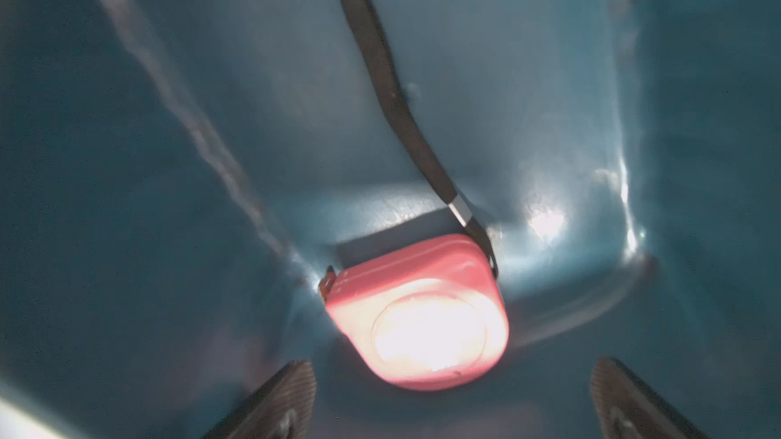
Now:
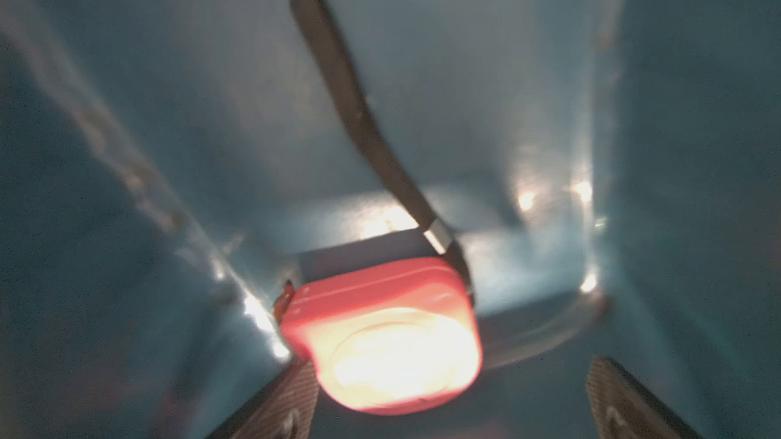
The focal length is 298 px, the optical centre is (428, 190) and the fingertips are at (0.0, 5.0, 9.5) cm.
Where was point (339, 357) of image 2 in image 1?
[378, 330]
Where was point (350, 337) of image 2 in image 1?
[385, 310]
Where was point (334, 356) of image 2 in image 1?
[373, 328]
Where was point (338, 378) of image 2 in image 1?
[379, 351]
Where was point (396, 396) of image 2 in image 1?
[433, 368]
